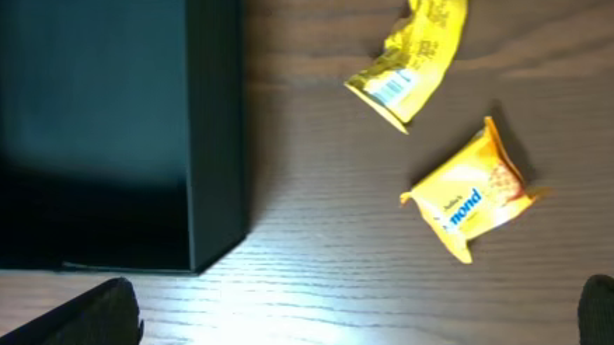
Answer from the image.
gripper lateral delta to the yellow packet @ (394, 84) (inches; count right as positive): +0.9
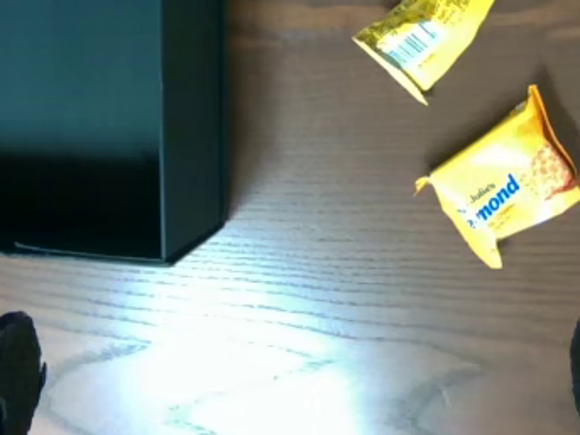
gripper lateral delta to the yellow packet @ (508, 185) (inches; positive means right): +4.0
